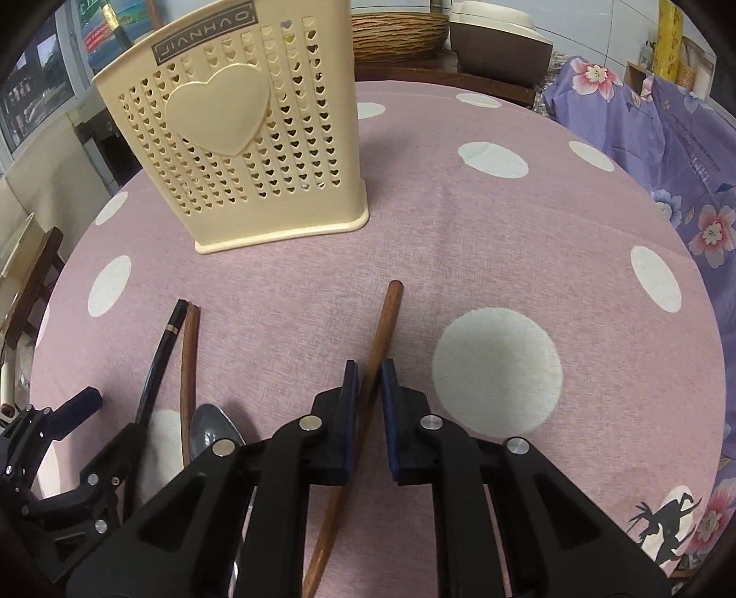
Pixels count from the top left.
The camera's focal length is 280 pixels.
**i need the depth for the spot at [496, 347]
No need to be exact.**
Close to 0.13 m.

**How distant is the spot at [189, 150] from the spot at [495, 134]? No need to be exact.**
Somewhere around 0.30 m.

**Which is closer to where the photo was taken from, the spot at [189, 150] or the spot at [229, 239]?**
The closer one is the spot at [189, 150].

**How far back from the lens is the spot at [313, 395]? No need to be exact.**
The camera is 0.13 m from the spot at [313, 395].

